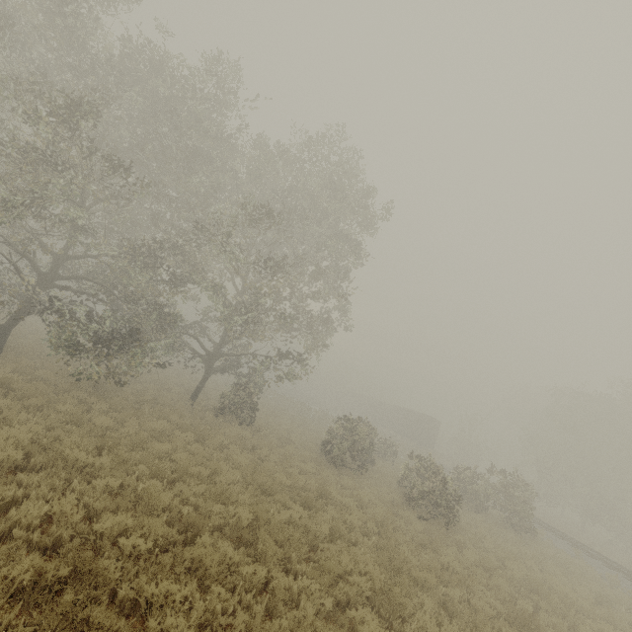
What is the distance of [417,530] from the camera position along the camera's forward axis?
1261 centimetres

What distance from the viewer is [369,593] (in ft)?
22.8

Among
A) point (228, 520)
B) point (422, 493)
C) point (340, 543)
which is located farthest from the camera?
point (422, 493)

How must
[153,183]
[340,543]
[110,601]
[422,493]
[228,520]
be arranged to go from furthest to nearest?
1. [153,183]
2. [422,493]
3. [340,543]
4. [228,520]
5. [110,601]

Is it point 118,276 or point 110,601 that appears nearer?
point 110,601

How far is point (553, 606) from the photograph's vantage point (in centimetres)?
988

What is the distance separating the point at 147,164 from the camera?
15.8m

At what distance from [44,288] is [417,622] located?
18641mm

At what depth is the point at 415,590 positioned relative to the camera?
7645mm

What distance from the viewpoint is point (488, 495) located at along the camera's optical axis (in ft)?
66.1

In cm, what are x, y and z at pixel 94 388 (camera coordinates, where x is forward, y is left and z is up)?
(1427, 1001, -328)

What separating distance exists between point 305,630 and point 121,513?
408 centimetres

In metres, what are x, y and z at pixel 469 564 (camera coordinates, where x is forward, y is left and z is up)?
(10.66, -5.18, -8.38)

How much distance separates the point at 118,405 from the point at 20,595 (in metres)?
9.39

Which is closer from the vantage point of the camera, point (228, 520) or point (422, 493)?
point (228, 520)

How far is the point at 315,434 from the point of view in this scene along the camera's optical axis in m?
24.2

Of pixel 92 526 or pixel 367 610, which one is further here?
pixel 367 610

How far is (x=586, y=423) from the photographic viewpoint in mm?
30875

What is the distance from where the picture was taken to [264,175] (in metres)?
16.9

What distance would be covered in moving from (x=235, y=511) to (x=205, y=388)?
825 inches
